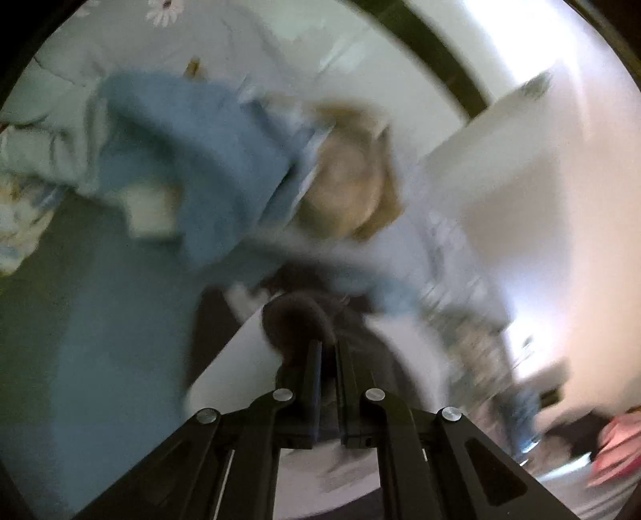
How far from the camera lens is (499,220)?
1372mm

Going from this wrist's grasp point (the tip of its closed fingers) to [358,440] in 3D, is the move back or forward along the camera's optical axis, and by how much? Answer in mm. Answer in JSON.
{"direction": "back", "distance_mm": 69}

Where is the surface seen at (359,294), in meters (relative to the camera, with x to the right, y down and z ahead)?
(0.056, 0.025, 0.362)

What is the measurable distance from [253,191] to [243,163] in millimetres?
26

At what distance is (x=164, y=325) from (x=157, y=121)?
0.192 meters

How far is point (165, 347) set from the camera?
0.640ft

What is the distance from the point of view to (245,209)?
0.193 m

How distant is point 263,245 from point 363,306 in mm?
167

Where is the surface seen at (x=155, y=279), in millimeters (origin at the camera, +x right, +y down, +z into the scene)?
(-174, 2, 214)

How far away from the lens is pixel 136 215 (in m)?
0.188

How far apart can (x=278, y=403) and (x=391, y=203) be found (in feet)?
1.073

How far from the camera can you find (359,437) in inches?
2.38

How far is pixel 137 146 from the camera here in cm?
17.1

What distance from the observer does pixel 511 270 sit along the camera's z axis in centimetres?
138.0

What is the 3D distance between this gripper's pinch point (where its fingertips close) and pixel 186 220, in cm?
16.1

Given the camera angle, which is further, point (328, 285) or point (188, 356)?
point (328, 285)

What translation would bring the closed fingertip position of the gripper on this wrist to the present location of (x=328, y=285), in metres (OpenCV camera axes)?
(0.009, -0.023, 0.203)

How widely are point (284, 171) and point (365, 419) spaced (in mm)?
197

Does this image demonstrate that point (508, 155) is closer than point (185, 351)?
No

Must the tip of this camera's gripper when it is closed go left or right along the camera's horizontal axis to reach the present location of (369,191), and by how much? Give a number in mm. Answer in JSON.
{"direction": "right", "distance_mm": 65}

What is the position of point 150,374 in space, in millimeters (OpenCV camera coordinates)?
(-159, 91, 174)

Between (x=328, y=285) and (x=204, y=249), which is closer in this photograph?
(x=204, y=249)

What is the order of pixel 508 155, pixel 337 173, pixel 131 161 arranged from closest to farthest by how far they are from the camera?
pixel 131 161 → pixel 337 173 → pixel 508 155

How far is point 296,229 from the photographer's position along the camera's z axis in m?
0.325

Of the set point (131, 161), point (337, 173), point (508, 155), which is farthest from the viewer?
point (508, 155)

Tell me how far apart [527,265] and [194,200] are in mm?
1927

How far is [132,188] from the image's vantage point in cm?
17.8
